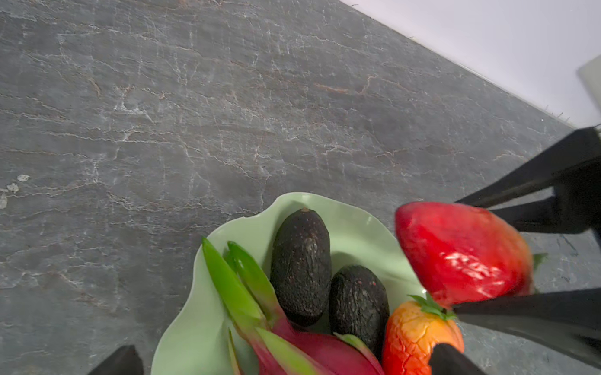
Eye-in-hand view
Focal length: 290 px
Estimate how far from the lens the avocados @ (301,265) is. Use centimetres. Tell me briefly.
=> The distance between the lens and the avocados @ (301,265) is 21.2 centimetres.
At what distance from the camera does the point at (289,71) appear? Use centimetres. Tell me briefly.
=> The point at (289,71) lies at roughly 37.9 centimetres from the camera.
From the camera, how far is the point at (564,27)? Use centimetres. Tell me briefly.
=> The distance between the lens and the point at (564,27) is 55.5 centimetres.
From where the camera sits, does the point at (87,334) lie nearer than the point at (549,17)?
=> yes
